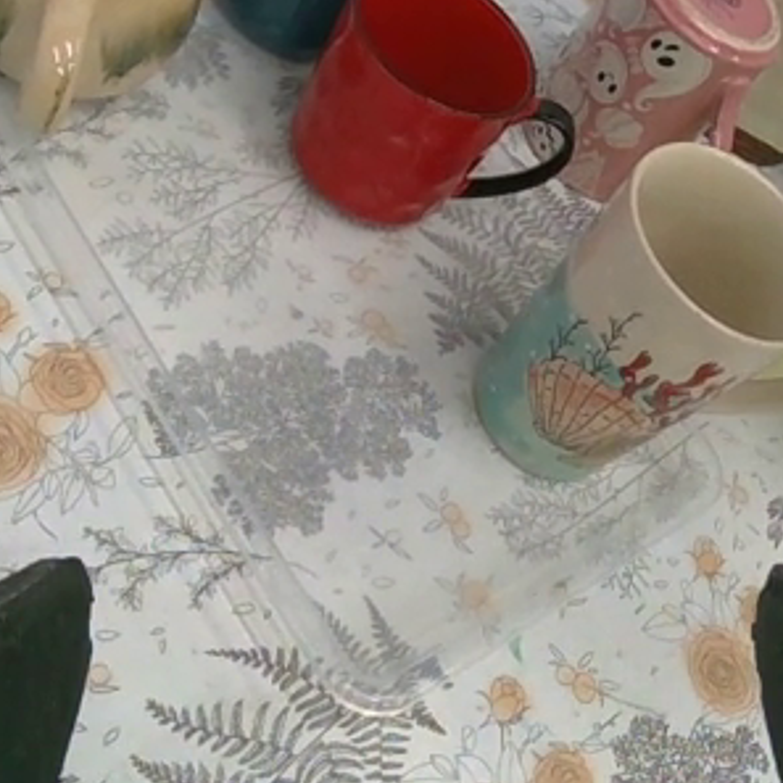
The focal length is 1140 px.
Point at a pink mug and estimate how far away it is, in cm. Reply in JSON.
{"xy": [676, 43], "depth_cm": 53.2}
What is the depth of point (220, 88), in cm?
53.3
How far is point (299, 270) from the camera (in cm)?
50.4
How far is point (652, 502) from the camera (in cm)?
53.9
